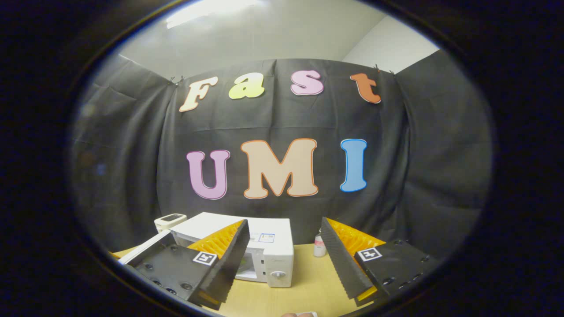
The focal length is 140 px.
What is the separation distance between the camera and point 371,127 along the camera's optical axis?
641mm

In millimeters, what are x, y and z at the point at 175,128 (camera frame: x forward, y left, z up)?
(672, 681, 239)

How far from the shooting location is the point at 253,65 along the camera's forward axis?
2.302 feet

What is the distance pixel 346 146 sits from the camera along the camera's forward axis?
642 millimetres

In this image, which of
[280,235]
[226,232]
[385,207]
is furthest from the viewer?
[385,207]

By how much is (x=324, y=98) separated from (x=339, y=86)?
0.15m

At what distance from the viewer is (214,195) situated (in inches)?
25.77

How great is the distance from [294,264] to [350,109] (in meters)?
0.91

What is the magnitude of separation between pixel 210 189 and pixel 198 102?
60.8 centimetres

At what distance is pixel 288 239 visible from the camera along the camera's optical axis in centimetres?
36.5

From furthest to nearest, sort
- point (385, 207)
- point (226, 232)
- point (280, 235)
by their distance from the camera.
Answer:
1. point (385, 207)
2. point (280, 235)
3. point (226, 232)

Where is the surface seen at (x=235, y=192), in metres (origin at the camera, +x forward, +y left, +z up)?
(0.652, 0.237, -0.171)

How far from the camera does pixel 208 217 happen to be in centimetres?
50.7

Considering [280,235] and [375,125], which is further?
[375,125]

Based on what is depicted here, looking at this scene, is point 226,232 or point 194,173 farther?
point 194,173

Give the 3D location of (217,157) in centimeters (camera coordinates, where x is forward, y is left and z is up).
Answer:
(66.4, 33.6, 2.2)

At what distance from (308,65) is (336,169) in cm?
74.7

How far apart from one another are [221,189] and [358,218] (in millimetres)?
744

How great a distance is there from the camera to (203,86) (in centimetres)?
69.8

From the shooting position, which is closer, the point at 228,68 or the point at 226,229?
the point at 226,229

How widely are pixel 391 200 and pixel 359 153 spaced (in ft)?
1.32

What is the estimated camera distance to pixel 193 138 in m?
0.67

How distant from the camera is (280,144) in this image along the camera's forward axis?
65.3 cm
